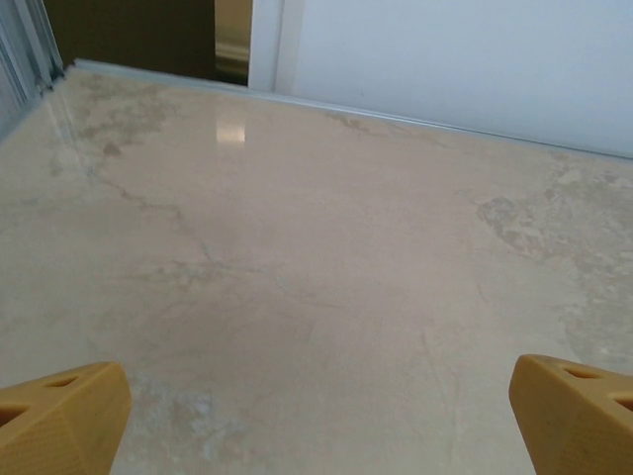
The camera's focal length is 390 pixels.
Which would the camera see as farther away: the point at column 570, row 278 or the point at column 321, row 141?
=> the point at column 321, row 141
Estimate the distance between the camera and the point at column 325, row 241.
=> about 32.6 centimeters
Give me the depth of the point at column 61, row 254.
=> about 27.5 centimeters
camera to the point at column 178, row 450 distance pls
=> about 20.7 centimeters
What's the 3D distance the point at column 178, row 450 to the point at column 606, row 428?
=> about 20.7 centimeters
